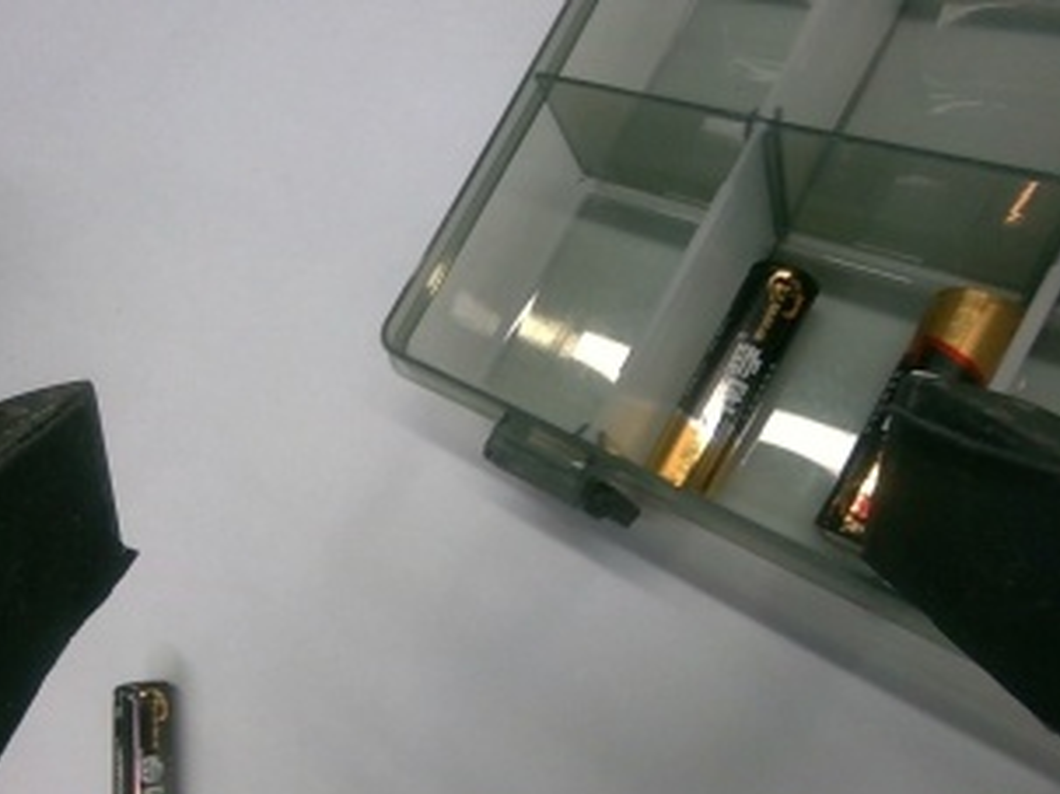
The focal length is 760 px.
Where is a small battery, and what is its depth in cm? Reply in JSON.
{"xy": [141, 697], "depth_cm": 19.1}
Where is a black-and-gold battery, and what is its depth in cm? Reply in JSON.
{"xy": [970, 320], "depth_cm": 13.1}
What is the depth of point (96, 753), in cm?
20.7
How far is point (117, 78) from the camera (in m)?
0.302
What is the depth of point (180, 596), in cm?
20.9
